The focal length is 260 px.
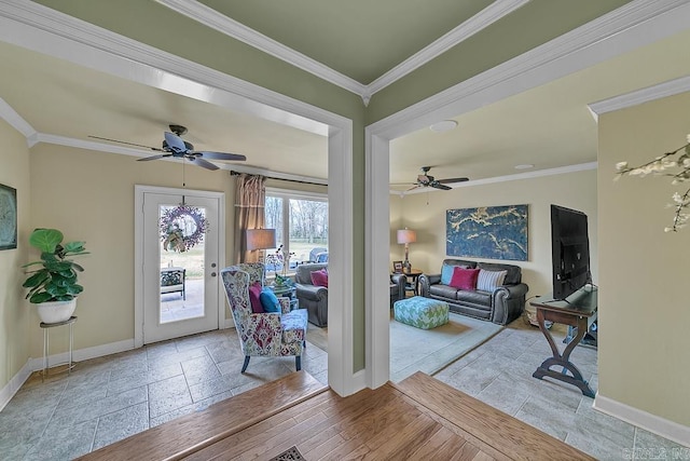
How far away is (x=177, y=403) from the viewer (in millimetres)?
2371

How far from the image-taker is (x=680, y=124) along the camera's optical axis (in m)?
1.88

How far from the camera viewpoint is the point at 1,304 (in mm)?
2314

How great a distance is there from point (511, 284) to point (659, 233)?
10.0ft

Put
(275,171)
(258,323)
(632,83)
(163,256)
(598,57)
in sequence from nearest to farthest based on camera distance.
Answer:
1. (598,57)
2. (632,83)
3. (258,323)
4. (163,256)
5. (275,171)

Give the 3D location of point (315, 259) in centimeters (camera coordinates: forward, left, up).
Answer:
(550, 62, -61)

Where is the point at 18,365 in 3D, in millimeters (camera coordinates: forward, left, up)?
(2607, 3213, -1328)

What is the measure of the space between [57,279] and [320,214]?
3.82m

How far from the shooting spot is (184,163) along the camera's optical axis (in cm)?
383

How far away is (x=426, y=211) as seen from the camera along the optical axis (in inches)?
254

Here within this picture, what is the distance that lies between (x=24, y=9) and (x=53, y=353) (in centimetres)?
364

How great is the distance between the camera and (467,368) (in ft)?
9.70

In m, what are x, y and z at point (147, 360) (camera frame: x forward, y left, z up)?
(3.15, 2.36, -1.54)

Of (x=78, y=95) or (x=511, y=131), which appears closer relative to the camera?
(x=78, y=95)

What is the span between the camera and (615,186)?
211 cm

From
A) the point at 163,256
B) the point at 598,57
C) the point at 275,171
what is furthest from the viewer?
the point at 275,171

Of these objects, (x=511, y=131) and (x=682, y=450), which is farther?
(x=511, y=131)

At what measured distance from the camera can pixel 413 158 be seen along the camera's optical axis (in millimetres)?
3855

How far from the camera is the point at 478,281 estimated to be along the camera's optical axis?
4.98 meters

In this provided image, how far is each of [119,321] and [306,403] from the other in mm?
2979

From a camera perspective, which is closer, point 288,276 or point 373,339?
point 373,339

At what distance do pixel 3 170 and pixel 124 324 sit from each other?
2.05 metres

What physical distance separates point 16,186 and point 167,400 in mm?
2538
